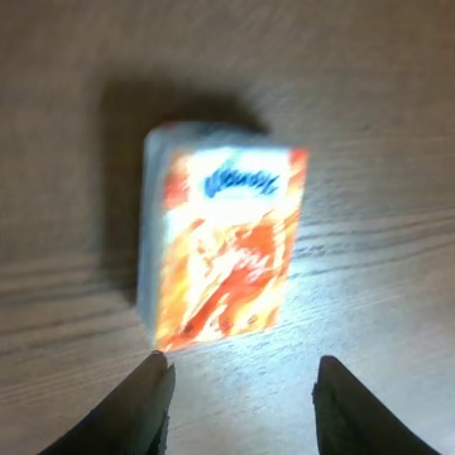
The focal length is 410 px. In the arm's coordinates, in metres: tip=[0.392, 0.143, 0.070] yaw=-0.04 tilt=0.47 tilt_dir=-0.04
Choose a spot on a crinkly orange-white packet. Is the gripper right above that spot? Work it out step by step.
Crinkly orange-white packet: at (225, 177)
Going straight down, the gripper lands at: (176, 281)
Offset right in the picture ≈ 0.018 m
Offset up in the picture ≈ 0.032 m
Picture right, in the arm's axes = (cos(yaw), sin(yaw)) = (cos(-0.04), sin(-0.04)) = (0.999, -0.040)
Picture up, in the arm's axes = (-sin(yaw), cos(yaw)) = (0.040, 0.999)
Move = offset right * picture right + offset up * picture up = 0.018 * (0.999, -0.040) + 0.032 * (0.040, 0.999) = (0.019, 0.031) m
Goal = tip + move = (0.392, 0.143) + (0.019, 0.031) = (0.411, 0.174) m
Distance to move = sqrt(0.019^2 + 0.031^2) = 0.036 m
Lined up (within 0.02 m)? 0.036 >= 0.02, so no
